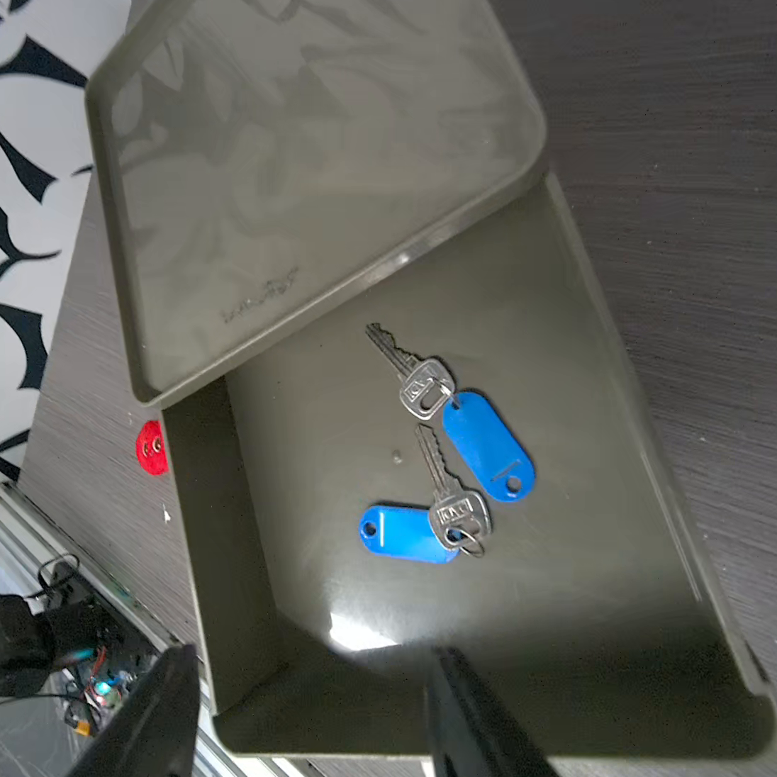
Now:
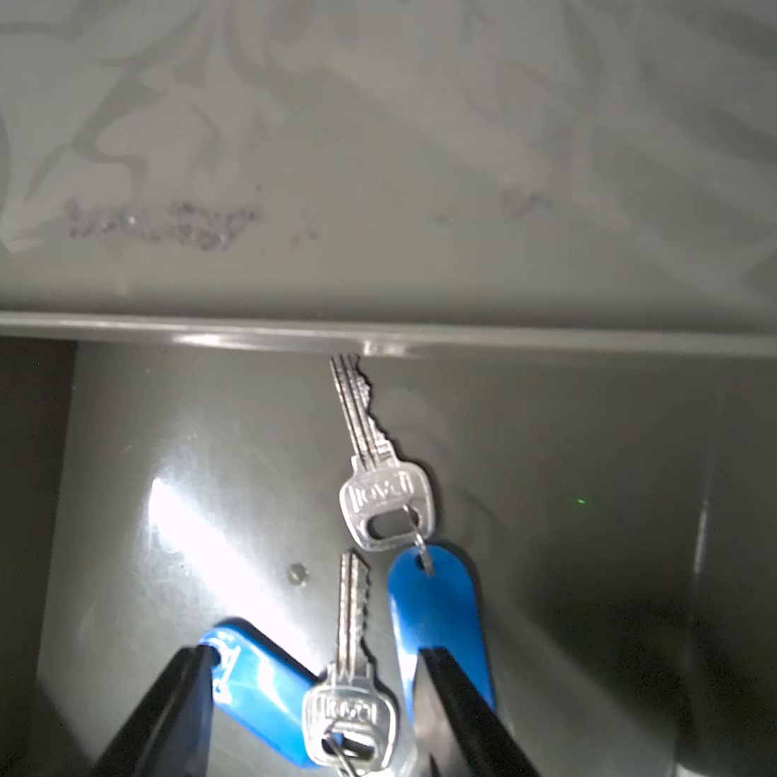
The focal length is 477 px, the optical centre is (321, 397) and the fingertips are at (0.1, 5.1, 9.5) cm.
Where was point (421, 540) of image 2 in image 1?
[450, 394]
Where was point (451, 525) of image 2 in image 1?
[461, 378]
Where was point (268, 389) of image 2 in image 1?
[338, 368]
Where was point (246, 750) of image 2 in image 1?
[412, 576]
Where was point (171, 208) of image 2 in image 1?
[263, 287]
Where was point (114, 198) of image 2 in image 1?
[236, 298]
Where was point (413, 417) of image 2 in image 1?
[418, 338]
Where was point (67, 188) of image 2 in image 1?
[213, 307]
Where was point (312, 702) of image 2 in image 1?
[433, 518]
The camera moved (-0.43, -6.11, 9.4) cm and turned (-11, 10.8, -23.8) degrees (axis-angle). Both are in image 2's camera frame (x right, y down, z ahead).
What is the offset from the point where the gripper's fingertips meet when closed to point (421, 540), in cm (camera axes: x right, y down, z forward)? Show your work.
In image 1: (450, 394)
Lens distortion: small
With the camera's turn undone = (450, 394) rotated by (11, -10.8, 23.8) degrees = (369, 339)
Disparity in y = 339 - 540 = -201 px
Pixels from centre = 339 - 397 = -58 px
Depth = (focal length × move down - pixels from centre × move ahead) / disparity = (477 × (-6.11) - (-58) × 9.4) / (-201) = (-2914.47 - (-545.2)) / (-201) = -2369.27 / (-201) = 11.8 cm
Right of the camera ≈ 2.5 cm
Down from the camera ≈ 3.3 cm
From the fingertips = (right, down, depth) - fingertips = (2.5, 3.3, 11.8) - (0.1, 5.1, 9.5) = (2.4, -1.8, 2.3) cm
Between the fingers? no
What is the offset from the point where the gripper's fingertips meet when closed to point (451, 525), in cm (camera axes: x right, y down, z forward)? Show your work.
In image 1: (461, 378)
Lens distortion: small
With the camera's turn undone = (461, 378) rotated by (11, -10.8, 23.8) degrees = (385, 329)
Disparity in y = 329 - 525 = -196 px
Pixels from centre = 329 - 397 = -68 px
Depth = (focal length × move down - pixels from centre × move ahead) / disparity = (477 × (-6.11) - (-68) × 9.4) / (-196) = (-2914.47 - (-639.2)) / (-196) = -2275.27 / (-196) = 11.6 cm
Right of the camera ≈ 3.2 cm
Down from the camera ≈ 2.9 cm
From the fingertips = (right, down, depth) - fingertips = (3.2, 2.9, 11.6) - (0.1, 5.1, 9.5) = (3.1, -2.2, 2.1) cm
Between the fingers? no
